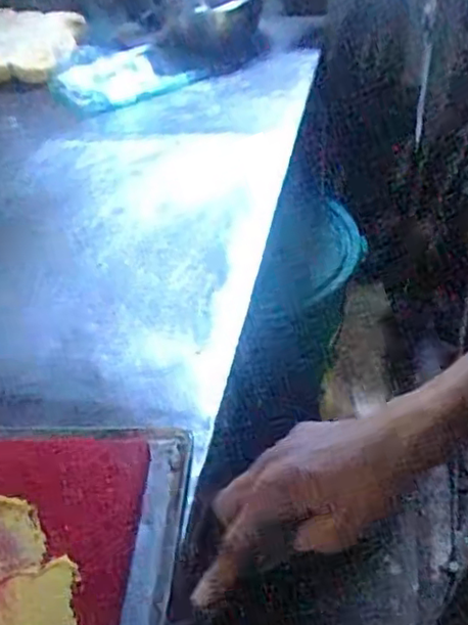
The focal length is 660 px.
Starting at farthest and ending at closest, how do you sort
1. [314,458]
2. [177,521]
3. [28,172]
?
[28,172] → [177,521] → [314,458]

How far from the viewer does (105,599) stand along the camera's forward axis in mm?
438

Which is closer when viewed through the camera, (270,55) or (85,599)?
(85,599)

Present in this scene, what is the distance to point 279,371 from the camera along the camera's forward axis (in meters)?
1.270

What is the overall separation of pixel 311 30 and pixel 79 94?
447 mm

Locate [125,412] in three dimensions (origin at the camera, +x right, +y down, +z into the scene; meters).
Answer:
(-0.102, 0.094, 0.603)

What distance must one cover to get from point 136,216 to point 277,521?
57.4cm

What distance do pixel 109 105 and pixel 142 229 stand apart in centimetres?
36.0

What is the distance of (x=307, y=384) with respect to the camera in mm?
1300

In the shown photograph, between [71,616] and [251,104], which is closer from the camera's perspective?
[71,616]

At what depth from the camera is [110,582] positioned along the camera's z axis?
0.449 metres

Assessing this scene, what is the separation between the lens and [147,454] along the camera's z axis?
557 mm

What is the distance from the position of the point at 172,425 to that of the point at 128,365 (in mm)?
104

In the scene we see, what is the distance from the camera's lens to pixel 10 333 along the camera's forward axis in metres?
0.698

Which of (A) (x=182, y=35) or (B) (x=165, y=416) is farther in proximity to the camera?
(A) (x=182, y=35)

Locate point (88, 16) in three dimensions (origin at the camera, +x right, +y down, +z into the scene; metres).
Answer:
(-0.281, -0.563, 1.306)

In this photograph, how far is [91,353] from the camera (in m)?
0.675

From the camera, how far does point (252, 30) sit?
4.052 feet

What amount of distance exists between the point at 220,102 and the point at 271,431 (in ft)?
2.009

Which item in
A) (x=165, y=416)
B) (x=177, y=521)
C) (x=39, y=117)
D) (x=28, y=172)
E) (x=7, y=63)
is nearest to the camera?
(x=177, y=521)

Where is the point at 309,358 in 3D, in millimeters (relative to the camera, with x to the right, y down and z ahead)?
(145, 91, 1279)

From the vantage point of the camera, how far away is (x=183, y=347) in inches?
26.96

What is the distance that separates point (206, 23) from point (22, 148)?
0.487 m
